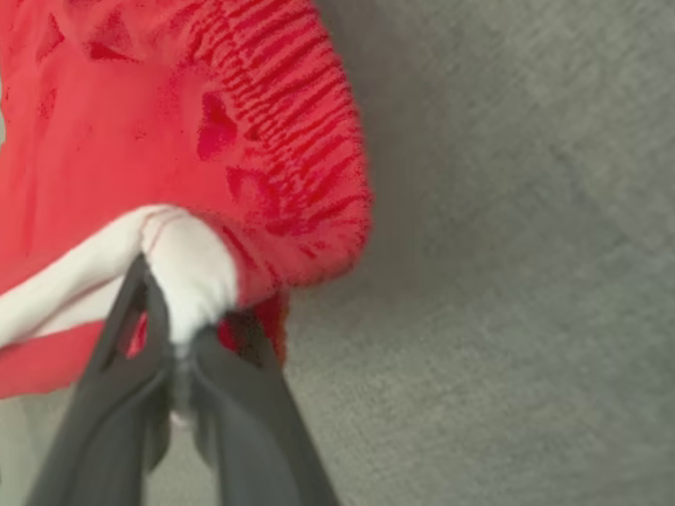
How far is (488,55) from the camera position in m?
0.13

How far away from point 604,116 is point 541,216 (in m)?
0.02

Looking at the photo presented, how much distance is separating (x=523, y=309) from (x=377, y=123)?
4.5cm

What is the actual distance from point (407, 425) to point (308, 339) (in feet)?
0.10

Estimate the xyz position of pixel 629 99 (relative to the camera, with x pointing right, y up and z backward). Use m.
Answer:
(0.043, 0.023, -0.114)

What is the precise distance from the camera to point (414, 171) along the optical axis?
0.14 metres

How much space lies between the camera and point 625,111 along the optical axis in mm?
115

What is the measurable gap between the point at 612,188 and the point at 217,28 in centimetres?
7.2

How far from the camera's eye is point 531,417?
14.5 cm

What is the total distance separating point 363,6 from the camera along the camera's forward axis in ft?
0.46

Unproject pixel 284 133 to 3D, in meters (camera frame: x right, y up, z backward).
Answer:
(-0.010, 0.022, -0.128)

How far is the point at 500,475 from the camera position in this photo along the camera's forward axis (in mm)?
156

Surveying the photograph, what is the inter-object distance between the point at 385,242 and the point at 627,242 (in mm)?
46

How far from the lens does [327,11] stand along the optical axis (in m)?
0.15

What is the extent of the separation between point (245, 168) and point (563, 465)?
0.08 m

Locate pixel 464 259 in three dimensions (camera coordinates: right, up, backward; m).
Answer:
(0.024, -0.001, -0.141)

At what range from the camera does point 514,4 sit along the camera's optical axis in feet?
0.40

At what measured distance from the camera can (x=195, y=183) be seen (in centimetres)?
13.3
